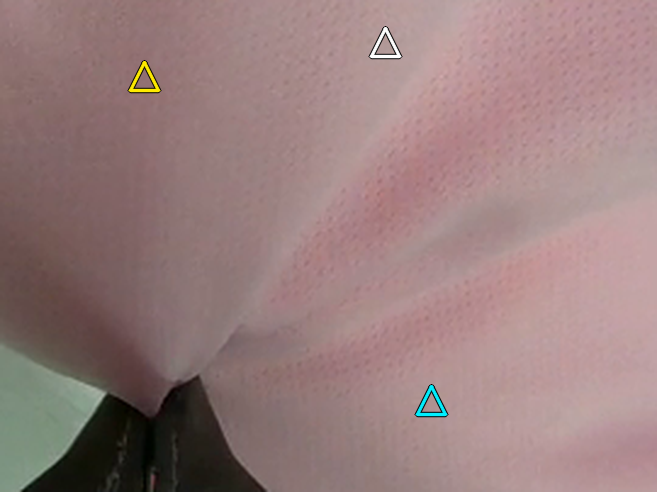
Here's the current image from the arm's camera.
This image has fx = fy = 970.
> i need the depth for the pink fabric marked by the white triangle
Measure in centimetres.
13.2
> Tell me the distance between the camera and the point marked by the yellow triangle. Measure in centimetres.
12.3
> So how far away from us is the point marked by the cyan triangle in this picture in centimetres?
17.0
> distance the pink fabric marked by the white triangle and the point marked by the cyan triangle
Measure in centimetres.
6.7
